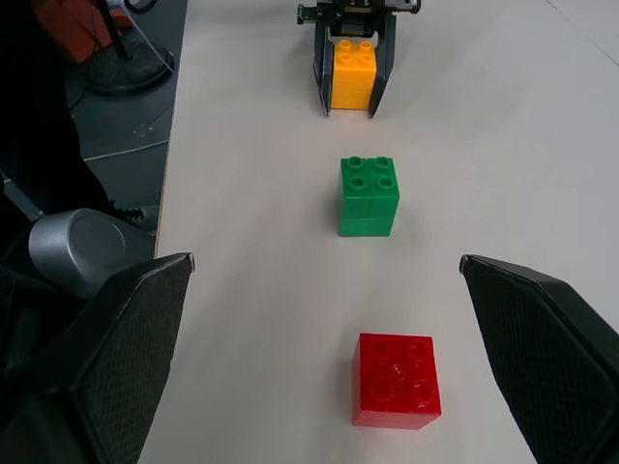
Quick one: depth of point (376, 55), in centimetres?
27.6
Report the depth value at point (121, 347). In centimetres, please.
6.2
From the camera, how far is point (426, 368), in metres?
0.151
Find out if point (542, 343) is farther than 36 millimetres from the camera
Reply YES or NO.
YES
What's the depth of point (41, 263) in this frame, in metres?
0.344
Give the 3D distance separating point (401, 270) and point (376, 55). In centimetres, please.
16.1
